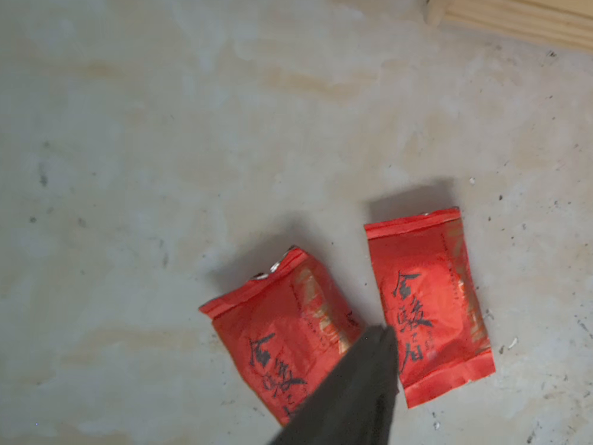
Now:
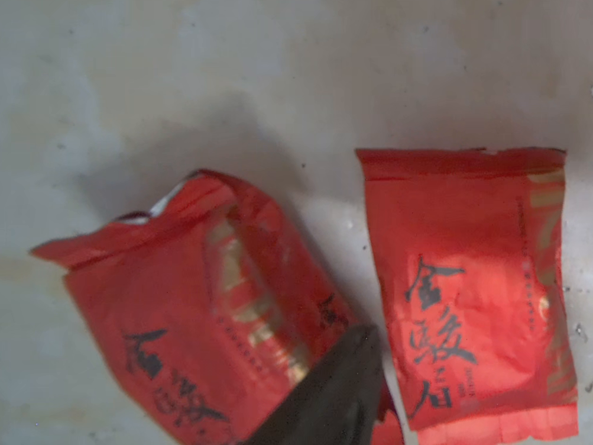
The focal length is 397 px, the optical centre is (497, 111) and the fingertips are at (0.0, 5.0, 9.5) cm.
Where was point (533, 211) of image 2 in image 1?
[450, 239]
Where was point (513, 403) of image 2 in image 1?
[458, 355]
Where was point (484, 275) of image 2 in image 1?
[431, 276]
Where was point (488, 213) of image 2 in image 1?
[429, 244]
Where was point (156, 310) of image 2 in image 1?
[269, 323]
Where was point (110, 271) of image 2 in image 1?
[239, 312]
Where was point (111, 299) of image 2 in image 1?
[242, 325]
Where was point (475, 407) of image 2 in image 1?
[436, 357]
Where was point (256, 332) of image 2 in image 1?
[323, 322]
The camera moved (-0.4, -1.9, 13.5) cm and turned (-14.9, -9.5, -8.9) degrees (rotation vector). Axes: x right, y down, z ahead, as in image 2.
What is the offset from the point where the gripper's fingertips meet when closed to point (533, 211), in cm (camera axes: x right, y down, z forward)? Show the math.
In image 1: (450, 239)
Lens distortion: small, but non-square pixels can throw off triangulation
Depth ≈ 10.5 cm
Right of the camera ≈ 0.9 cm
Down from the camera ≈ 2.5 cm
From the fingertips = (right, down, depth) − fingertips = (0.9, 2.5, 10.5) − (0.0, 5.0, 9.5) = (0.9, -2.5, 1.0) cm
If I closed now, would that point be between the fingertips? no
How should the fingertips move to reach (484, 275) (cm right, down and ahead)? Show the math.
In image 1: (431, 276)
Lens distortion: small, but non-square pixels can throw off triangulation
Depth ≈ 10.5 cm
Right of the camera ≈ -0.4 cm
Down from the camera ≈ 4.1 cm
From the fingertips = (right, down, depth) − fingertips = (-0.4, 4.1, 10.5) − (0.0, 5.0, 9.5) = (-0.4, -0.9, 1.0) cm
If I closed now, would that point be between the fingertips? maybe
